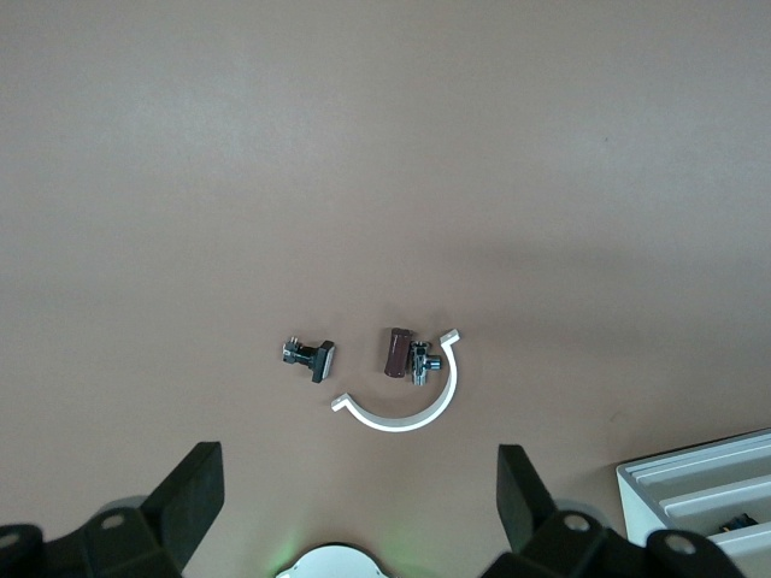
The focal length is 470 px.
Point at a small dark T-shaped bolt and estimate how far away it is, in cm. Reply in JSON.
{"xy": [310, 358], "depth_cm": 61.4}
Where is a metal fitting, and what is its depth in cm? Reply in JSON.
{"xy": [421, 361], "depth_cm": 61.8}
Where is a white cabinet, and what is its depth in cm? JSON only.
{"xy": [704, 481], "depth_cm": 65.5}
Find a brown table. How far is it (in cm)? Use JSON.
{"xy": [363, 157], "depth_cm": 57.6}
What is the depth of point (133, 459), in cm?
66.8
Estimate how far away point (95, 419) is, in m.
0.652
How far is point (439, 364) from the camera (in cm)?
62.7
